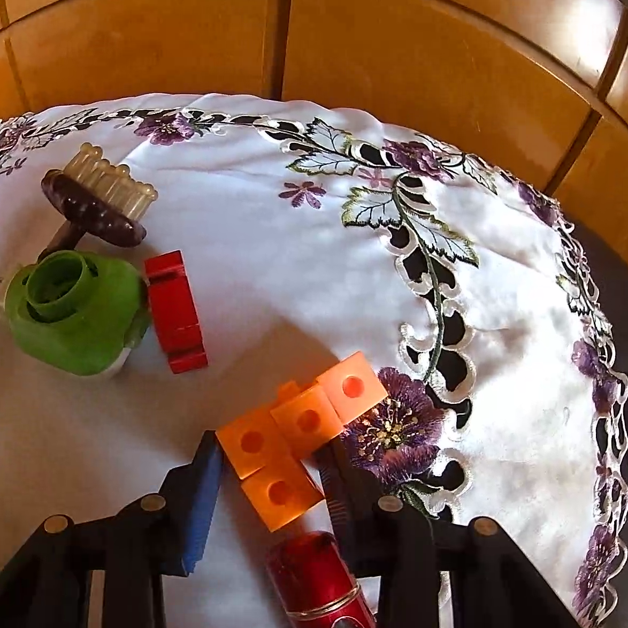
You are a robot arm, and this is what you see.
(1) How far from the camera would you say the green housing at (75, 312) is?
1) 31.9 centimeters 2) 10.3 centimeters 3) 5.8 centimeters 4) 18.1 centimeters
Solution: 2
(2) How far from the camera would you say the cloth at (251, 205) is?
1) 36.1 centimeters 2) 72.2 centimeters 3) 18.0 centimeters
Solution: 3
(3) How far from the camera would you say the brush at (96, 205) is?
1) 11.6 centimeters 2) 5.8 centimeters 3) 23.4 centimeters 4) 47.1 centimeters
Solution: 1
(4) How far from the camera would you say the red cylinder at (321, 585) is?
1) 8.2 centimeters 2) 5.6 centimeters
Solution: 1
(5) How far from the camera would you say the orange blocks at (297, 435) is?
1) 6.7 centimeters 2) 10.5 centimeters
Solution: 2
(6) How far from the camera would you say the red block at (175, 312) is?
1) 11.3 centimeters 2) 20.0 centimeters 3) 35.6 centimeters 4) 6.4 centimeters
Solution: 1
